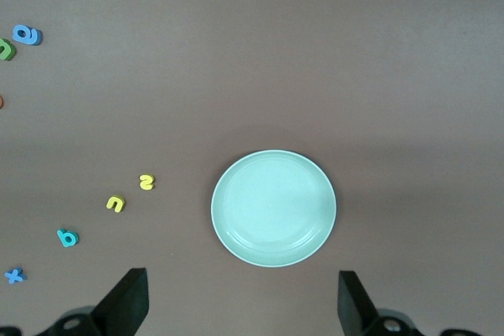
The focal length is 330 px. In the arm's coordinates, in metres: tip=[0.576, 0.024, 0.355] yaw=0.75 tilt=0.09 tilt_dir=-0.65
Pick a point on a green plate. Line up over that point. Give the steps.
Green plate: pixel (272, 208)
Spot straight below the gripper: (254, 153)
Error right in the picture ≈ 0.027 m
Error up in the picture ≈ -0.095 m
Picture right, in the arm's axes = (cos(yaw), sin(yaw)) = (cos(0.75), sin(0.75)) = (0.732, 0.682)
Picture up, in the arm's axes = (-sin(yaw), cos(yaw)) = (-0.682, 0.732)
Move = error right × picture right + error up × picture up = 0.027 × (0.732, 0.682) + (-0.095) × (-0.682, 0.732) = (0.085, -0.051) m
New position = tip + move = (0.576, 0.024) + (0.085, -0.051) = (0.661, -0.027) m
Distance to move = √(0.085² + (-0.051)²) = 0.099 m
Lined up already (within 0.02 m)? 0.099 ≥ 0.02, so no
